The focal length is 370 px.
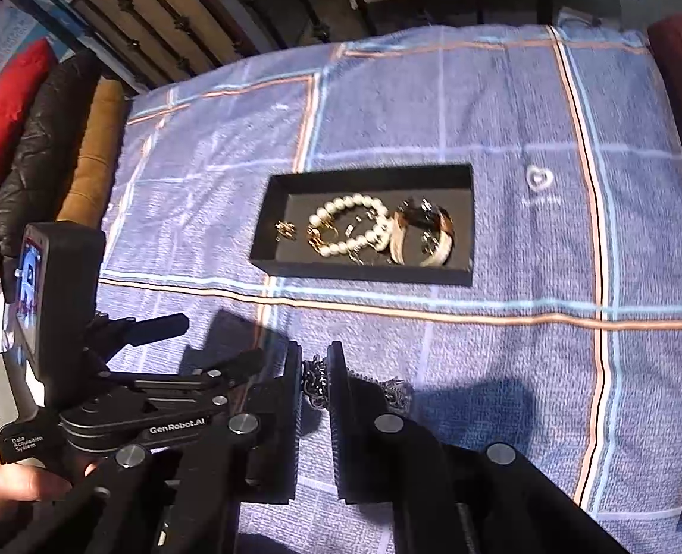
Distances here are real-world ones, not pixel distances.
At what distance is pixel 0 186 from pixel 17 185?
35mm

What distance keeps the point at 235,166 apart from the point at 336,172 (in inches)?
6.10

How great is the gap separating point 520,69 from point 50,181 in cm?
67.2

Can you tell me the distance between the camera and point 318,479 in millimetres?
262

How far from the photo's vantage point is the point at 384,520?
0.762ft

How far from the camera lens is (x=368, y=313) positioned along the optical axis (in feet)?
1.029

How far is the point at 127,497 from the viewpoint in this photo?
0.052 m

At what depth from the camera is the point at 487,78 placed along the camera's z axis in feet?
1.099

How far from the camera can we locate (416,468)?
0.218 feet

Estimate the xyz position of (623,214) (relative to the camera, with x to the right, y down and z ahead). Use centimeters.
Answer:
(24.9, -5.0, 24.6)

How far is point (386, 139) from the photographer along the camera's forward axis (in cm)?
35.3

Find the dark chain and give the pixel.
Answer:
[312, 378]

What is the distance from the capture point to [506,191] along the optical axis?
0.304 meters

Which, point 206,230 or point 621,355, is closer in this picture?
point 621,355

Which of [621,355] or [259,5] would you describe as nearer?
[621,355]

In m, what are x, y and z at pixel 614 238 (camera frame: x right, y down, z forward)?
(0.234, -0.030, 0.247)

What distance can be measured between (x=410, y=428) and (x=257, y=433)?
36 mm

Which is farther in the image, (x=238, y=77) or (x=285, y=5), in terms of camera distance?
(x=285, y=5)
